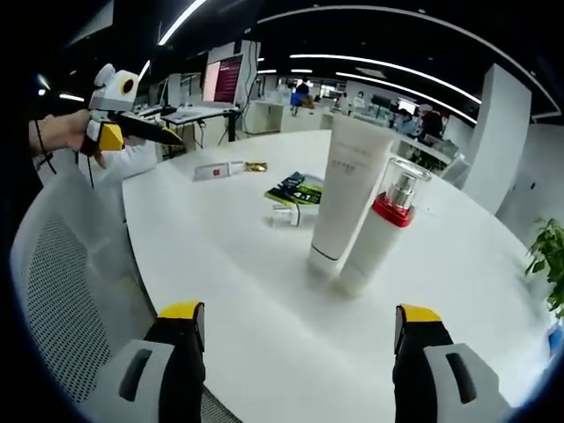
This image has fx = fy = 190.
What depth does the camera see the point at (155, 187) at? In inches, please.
About 14.2 inches from the camera.
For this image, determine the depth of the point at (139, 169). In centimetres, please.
Somewhere near 39.5 centimetres.
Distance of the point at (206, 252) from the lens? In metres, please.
0.241 metres or so.
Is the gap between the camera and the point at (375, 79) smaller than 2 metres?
No.
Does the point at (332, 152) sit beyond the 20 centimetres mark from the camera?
No.
